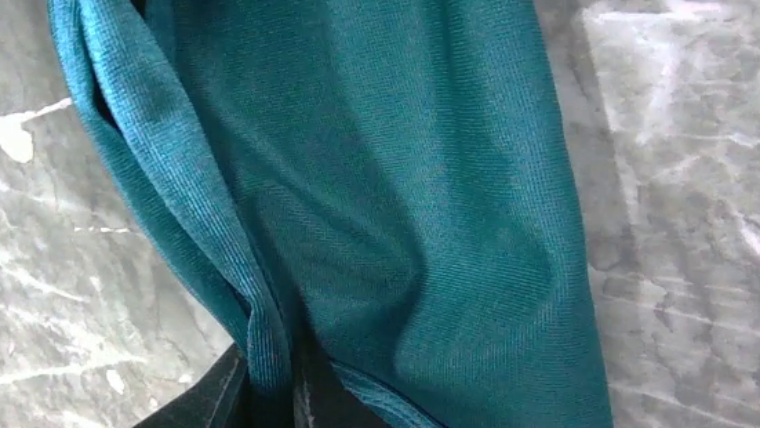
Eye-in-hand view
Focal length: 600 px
how far away is the cloth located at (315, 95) from the camera in this shot
Answer: Close to 12.7 cm.
What's the horizontal offset of the cloth from the tool tip in this view?
Answer: Something like 0.9 cm right.
